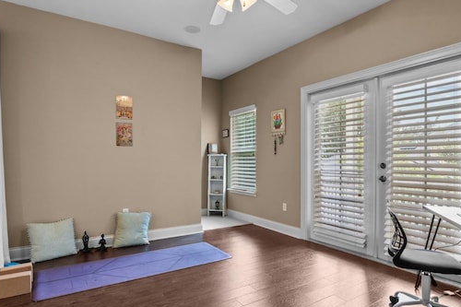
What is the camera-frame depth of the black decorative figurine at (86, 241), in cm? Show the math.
Opposite edges: (85, 231), (85, 252)
Actual span across the line of sight ≈ 26.7 cm
Apparent span = 252 - 231 = 21 px
Focal length ≈ 280 px
Distance = focal length × actual span / apparent span = 280 × 26.7 / 21 = 356.0 cm
